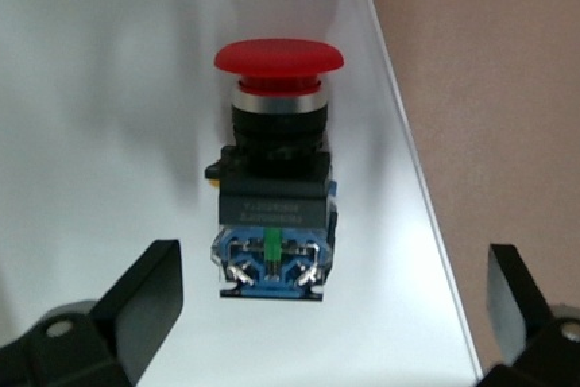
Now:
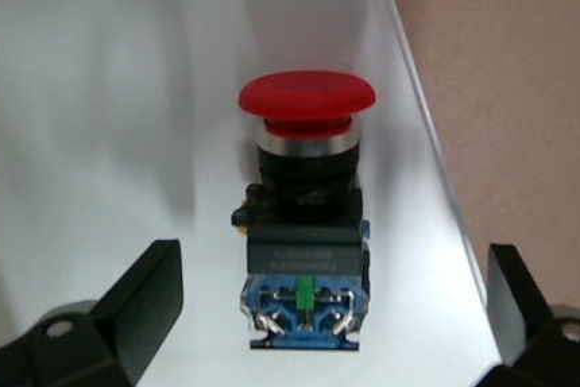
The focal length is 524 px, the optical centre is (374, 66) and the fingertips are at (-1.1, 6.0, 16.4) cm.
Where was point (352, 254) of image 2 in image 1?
[317, 208]
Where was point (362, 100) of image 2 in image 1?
[330, 62]
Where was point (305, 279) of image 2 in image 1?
[273, 231]
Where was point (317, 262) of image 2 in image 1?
[284, 214]
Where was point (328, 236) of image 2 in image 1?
[295, 190]
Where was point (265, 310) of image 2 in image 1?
[234, 260]
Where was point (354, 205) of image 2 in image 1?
[321, 164]
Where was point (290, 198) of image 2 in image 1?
[260, 153]
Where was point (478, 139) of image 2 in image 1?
[453, 125]
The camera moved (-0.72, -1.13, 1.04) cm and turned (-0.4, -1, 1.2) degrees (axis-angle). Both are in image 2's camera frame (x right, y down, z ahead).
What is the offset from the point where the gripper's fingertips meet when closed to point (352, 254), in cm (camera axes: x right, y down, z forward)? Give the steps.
Match in image 1: (317, 208)
Lens distortion: small
Without the rotation = (317, 208) rotated by (0.4, 1, -1.2) degrees = (329, 205)
Parallax in y = 205 - 254 = -49 px
Pixels from centre = 205 - 66 = 139 px
Depth = (focal length · move down - pixels from centre · move ahead) / parallax = (524 · (-1.13) - 139 · 1.04) / (-49) = (-592.12 - 144.56) / (-49) = -736.68 / (-49) = 15.0 cm
Right of the camera = (x - centre x) · depth / focal length = (352 - 374) · 15.0 / 524 = -0.6 cm
Down from the camera = (y - centre y) · depth / focal length = (254 - 66) · 15.0 / 524 = 5.4 cm
From the fingertips = (right, down, depth) - fingertips = (-0.6, 5.4, 15.0) - (-1.1, 6.0, 16.4) = (0.5, -0.6, -1.4) cm
Between the fingers? yes
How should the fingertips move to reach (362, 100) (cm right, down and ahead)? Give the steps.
Match in image 1: (330, 62)
Lens distortion: small
Without the rotation = (330, 62) rotated by (0.4, 1, -1.2) degrees = (339, 59)
Parallax in y = 59 - 100 = -41 px
Pixels from centre = 59 - 66 = -7 px
Depth = (focal length · move down - pixels from centre · move ahead) / parallax = (524 · (-1.13) - (-7) · 1.04) / (-41) = (-592.12 - (-7.28)) / (-41) = -584.84 / (-41) = 14.3 cm
Right of the camera = (x - centre x) · depth / focal length = (362 - 374) · 14.3 / 524 = -0.3 cm
Down from the camera = (y - centre y) · depth / focal length = (100 - 66) · 14.3 / 524 = 0.9 cm
From the fingertips = (right, down, depth) - fingertips = (-0.3, 0.9, 14.3) - (-1.1, 6.0, 16.4) = (0.8, -5.1, -2.1) cm
Between the fingers? no
